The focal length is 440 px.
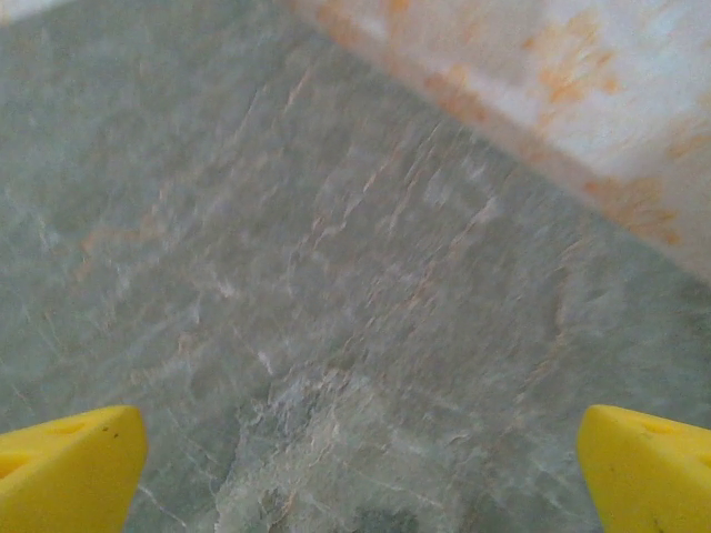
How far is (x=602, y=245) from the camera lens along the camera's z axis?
208 mm

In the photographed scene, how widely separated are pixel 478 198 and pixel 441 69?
13.1 cm

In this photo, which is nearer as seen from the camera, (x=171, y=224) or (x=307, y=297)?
(x=307, y=297)

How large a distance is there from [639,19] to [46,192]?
31.4cm

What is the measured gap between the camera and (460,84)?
298mm

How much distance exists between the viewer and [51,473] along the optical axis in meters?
0.07

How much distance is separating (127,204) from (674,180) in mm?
290

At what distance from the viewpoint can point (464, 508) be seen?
0.15 metres

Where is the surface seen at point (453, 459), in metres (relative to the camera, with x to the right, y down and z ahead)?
(0.035, 0.072, 0.159)

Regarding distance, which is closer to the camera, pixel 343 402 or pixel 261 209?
pixel 343 402

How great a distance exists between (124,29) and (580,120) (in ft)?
1.09

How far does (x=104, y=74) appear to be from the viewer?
0.982 ft

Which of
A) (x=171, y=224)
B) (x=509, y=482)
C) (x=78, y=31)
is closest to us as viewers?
(x=509, y=482)

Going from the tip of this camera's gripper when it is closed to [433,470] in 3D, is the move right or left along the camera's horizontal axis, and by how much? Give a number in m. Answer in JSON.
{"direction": "right", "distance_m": 0.027}

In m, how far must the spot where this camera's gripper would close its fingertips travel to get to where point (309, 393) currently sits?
0.09

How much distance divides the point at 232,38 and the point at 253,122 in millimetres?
100

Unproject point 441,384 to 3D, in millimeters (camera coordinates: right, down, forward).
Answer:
(33, 49, 174)

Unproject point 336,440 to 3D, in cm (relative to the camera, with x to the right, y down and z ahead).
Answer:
(-0.9, 6.7, 16.4)

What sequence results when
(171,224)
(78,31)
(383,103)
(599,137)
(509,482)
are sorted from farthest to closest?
(78,31)
(383,103)
(599,137)
(171,224)
(509,482)

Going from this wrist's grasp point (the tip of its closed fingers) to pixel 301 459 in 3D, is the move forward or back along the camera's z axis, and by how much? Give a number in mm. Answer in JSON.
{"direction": "forward", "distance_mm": 67}

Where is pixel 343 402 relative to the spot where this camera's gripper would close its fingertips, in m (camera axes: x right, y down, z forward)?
(-0.007, 0.020, 0.079)

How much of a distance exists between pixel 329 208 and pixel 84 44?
25.0cm

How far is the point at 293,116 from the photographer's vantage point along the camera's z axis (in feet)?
0.88

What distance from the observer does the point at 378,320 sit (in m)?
0.19

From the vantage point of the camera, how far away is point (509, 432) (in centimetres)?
16.4

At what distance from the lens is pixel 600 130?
0.24 metres

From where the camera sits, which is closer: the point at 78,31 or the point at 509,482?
the point at 509,482
